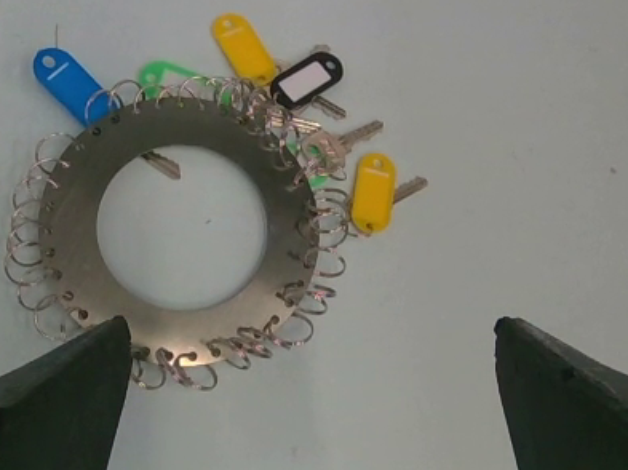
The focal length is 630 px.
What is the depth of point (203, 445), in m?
0.30
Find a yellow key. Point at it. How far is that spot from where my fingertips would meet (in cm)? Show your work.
Where the fingertips would meet: pixel (309, 334), depth: about 14.9 cm
Yellow key: pixel (235, 35), depth: about 34.7 cm
Ahead = object depth - fingertip depth = 34.7 - 14.9 = 19.8 cm
Right of the fingertips: about -4.4 cm
Down from the fingertips: about -14.3 cm
Straight-line distance = sqrt(ahead^2 + right^2 + down^2) = sqrt(19.8^2 + (-4.4)^2 + (-14.3)^2) = 24.8 cm
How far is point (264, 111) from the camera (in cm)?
33.7
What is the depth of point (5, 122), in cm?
30.7
